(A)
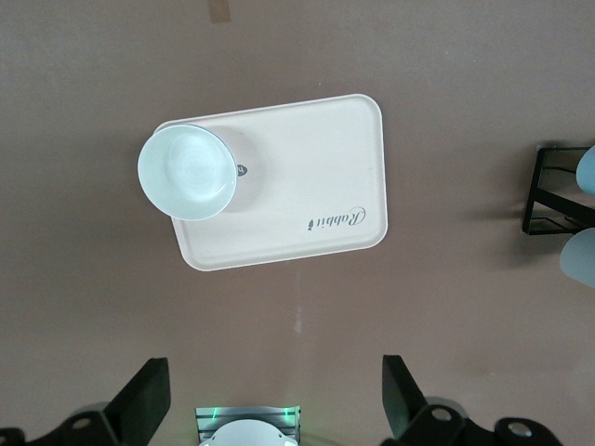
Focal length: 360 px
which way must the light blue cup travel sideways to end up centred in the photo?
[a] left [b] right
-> [b] right
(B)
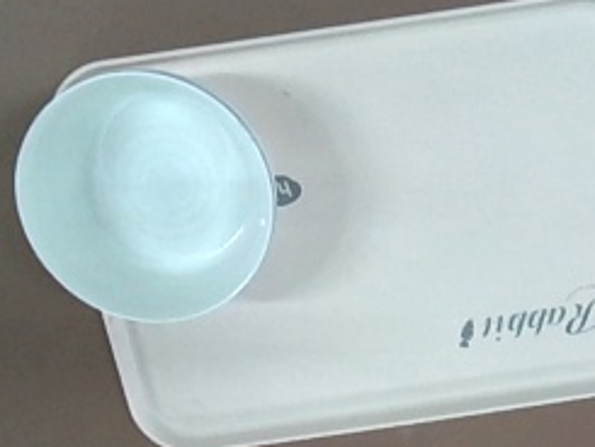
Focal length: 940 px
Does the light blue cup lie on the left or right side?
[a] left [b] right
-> [a] left
